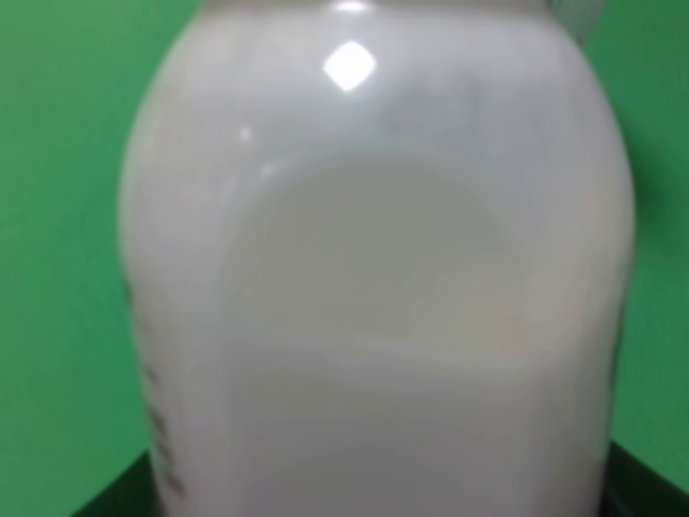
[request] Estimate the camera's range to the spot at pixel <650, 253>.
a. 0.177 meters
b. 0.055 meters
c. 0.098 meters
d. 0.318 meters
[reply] d
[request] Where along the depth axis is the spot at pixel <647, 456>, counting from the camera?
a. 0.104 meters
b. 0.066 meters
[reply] a
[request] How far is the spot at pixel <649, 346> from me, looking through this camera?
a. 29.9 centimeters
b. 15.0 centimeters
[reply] a
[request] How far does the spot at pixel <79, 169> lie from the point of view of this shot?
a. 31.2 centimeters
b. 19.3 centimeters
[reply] a
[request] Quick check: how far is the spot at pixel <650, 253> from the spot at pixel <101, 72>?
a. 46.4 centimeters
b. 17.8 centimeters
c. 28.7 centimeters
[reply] c
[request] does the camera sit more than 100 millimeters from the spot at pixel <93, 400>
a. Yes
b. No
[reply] a
